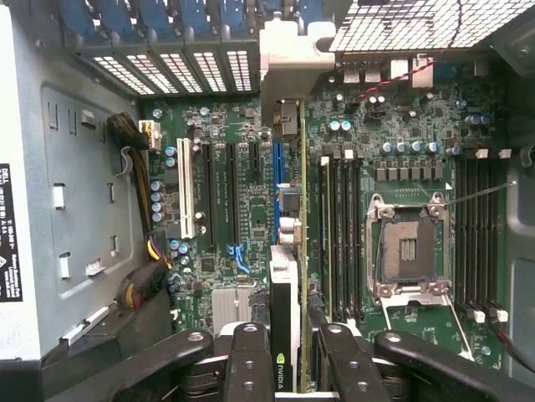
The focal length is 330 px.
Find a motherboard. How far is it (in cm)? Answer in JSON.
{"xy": [396, 151], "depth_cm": 29.0}
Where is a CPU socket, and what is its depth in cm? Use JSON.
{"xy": [407, 236], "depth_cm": 29.7}
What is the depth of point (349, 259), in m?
0.295
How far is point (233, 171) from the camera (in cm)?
28.6
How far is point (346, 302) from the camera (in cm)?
29.8
